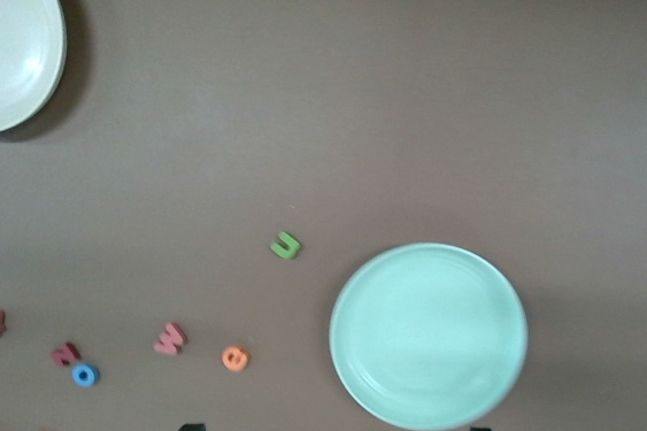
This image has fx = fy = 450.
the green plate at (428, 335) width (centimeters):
20.2
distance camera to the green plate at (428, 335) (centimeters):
47.2
